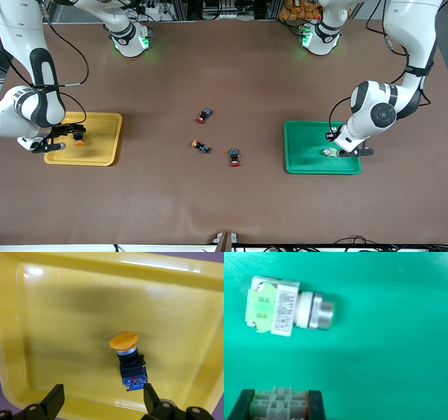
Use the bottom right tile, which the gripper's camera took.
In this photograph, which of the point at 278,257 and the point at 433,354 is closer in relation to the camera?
the point at 278,257

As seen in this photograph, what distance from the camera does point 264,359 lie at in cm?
24.0

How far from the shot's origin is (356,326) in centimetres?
23.6

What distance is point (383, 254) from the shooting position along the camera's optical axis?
219mm

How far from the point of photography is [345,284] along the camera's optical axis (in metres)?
0.224

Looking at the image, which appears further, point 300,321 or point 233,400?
point 233,400

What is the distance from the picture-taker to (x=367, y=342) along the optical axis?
0.790ft

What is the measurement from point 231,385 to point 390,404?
0.458 feet

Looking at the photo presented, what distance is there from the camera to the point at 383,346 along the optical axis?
0.797 ft

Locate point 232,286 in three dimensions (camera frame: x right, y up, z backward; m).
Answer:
(-0.083, 0.040, -0.219)

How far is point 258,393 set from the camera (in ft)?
0.512

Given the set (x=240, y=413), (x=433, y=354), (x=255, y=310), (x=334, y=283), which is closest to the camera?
(x=240, y=413)

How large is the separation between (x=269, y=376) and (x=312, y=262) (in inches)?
4.07

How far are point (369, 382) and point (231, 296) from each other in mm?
136

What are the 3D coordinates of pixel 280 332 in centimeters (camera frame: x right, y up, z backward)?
(-4.0, 0.2, -20.2)

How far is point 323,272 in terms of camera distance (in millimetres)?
220

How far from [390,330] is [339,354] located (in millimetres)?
46

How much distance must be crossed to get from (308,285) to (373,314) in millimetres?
57

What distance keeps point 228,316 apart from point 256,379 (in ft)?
0.198

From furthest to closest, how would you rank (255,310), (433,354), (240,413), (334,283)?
1. (433,354)
2. (334,283)
3. (255,310)
4. (240,413)

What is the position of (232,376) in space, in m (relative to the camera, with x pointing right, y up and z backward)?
(-0.090, -0.036, -0.244)

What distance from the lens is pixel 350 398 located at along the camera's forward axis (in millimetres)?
256

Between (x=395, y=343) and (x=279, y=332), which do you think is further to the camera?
(x=395, y=343)
